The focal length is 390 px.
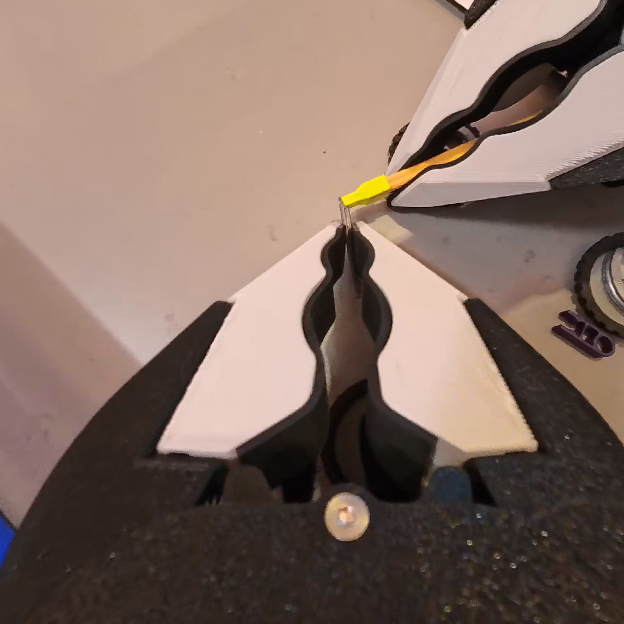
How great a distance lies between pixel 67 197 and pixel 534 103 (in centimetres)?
22.1

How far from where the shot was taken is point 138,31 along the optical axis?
186 millimetres

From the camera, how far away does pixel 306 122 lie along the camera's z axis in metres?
0.176

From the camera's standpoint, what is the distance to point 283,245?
0.166 meters

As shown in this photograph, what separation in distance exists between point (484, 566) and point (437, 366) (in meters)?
0.035

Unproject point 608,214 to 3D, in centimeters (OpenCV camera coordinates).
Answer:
(14.0, -4.6, 16.4)

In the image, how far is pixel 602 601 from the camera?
4.5cm

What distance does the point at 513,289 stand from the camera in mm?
160

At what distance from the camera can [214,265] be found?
0.165 meters

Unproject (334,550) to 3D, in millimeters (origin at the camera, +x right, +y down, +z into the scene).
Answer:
(3, 29, 52)

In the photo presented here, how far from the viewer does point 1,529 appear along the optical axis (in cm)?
14.6

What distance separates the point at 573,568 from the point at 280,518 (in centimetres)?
3.6

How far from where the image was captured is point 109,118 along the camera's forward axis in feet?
0.584

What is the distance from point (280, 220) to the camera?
168mm

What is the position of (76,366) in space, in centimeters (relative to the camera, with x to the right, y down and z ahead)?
(-8.6, 1.8, 16.0)

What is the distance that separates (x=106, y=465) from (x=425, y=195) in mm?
131
